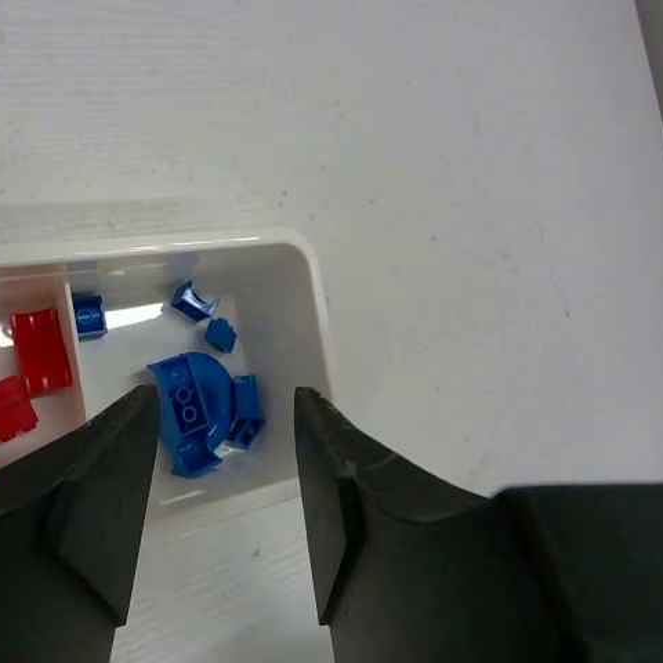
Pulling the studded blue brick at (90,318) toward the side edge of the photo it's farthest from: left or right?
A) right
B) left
A) right

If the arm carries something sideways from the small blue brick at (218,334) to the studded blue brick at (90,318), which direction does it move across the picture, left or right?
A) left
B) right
A) left

